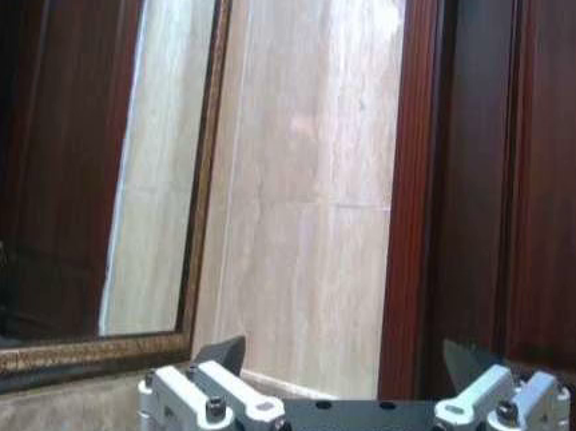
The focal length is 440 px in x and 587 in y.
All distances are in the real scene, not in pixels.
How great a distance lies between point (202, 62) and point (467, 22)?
22.91 inches

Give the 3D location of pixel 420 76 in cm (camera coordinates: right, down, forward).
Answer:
(24.9, -19.5, 78.6)

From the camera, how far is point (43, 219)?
1.373 metres

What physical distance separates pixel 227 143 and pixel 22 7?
3.288 feet

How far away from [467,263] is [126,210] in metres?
0.809

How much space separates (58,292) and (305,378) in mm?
805

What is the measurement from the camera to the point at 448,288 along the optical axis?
2.724 feet

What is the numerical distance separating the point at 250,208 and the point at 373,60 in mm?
350

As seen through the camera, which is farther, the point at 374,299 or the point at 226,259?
the point at 226,259

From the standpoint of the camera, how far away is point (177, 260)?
102.2cm

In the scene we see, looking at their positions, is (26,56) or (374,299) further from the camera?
(26,56)

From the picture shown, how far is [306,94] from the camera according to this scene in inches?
36.39

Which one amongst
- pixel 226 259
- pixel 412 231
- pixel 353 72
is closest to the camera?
pixel 412 231

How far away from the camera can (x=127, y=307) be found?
1.073 meters

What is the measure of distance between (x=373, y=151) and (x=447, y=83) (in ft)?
0.588

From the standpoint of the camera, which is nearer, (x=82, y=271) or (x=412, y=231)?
(x=412, y=231)

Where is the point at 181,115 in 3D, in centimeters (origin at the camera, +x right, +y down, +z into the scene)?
(-25.7, -18.5, 108.1)

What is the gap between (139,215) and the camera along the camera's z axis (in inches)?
43.00

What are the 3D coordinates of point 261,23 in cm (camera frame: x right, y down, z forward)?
(-5.8, -33.4, 100.1)

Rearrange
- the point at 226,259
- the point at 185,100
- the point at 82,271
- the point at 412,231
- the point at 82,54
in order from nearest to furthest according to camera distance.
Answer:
the point at 412,231, the point at 226,259, the point at 185,100, the point at 82,271, the point at 82,54

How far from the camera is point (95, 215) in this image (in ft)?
3.747

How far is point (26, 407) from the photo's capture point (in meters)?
0.601

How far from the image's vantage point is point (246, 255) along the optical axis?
94.3 centimetres
